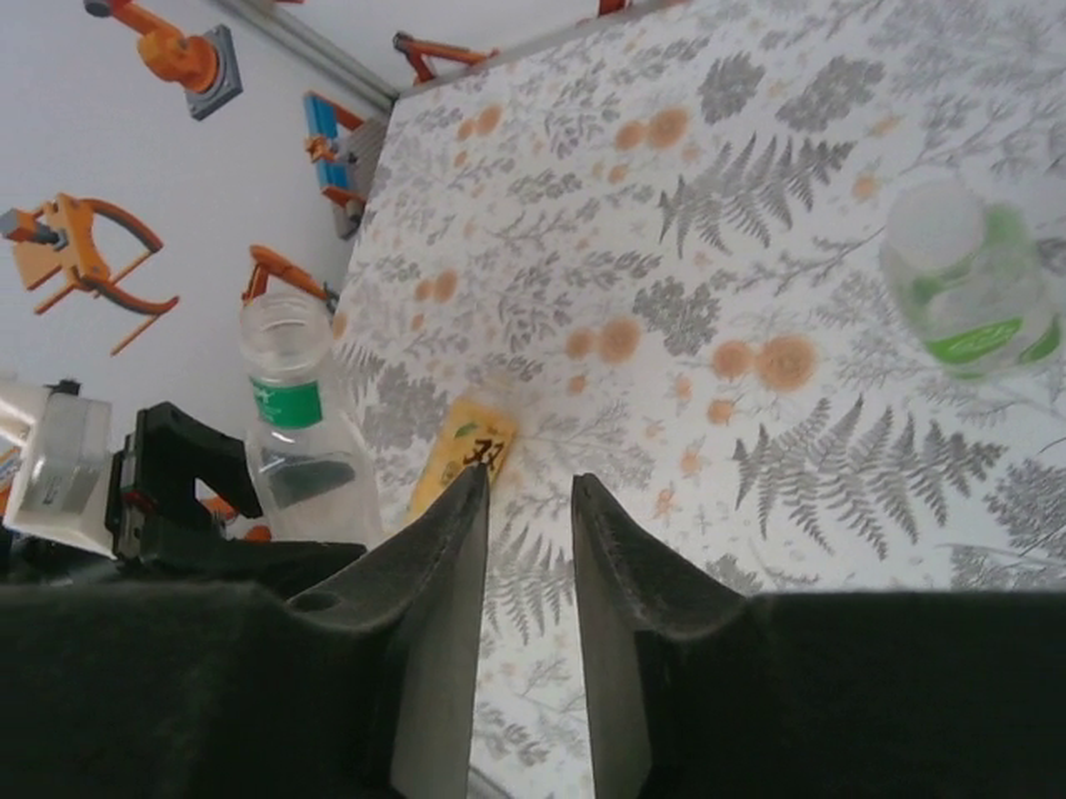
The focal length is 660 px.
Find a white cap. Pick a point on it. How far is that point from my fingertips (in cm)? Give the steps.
Where the fingertips would meet: pixel (528, 481), depth ≈ 14.9 cm
White cap: pixel (935, 228), depth ≈ 25.8 cm
Forward = object depth - fingertip depth = 25.8 - 14.9 = 10.9 cm
Right of the fingertips ≈ 16.0 cm
Down from the fingertips ≈ -8.6 cm
Distance = √(forward² + right² + down²) = √(10.9² + 16.0² + (-8.6)²) = 21.2 cm
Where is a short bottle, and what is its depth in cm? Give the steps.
Location: (308, 456)
Edge pixels: (248, 432), (353, 415)
Size in pixels = √((353 - 248)² + (432 - 415)²) = 106 px
Physical size ≈ 5.6 cm
Depth = focal length · physical size / size in pixels = 660 · 5.6 / 106 = 34.9 cm
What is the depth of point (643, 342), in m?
0.537
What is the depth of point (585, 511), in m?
0.117
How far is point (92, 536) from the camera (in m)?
0.303
